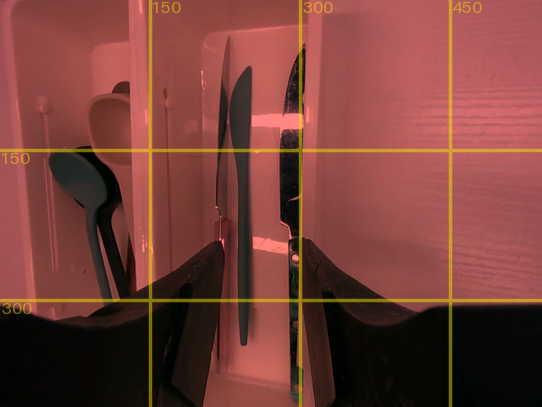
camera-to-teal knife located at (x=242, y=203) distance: 9.0 inches.
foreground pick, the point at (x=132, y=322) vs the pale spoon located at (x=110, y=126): The point at (x=132, y=322).
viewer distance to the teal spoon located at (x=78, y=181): 8.7 inches.
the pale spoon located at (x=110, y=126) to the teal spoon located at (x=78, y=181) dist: 1.8 inches.
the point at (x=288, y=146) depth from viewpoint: 8.5 inches.
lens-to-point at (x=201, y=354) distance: 3.9 inches.
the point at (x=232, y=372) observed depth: 9.8 inches.
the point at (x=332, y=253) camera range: 8.6 inches.
